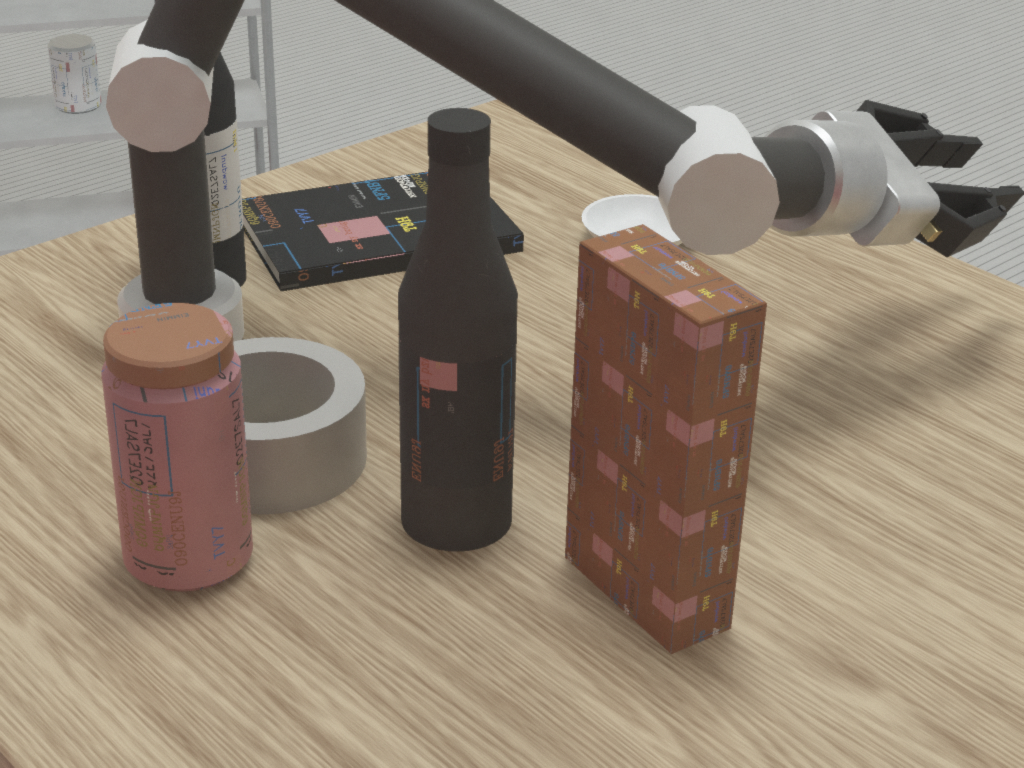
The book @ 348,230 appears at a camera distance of 121 cm.
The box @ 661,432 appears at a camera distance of 81 cm.
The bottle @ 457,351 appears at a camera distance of 86 cm.
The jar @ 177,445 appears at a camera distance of 84 cm.
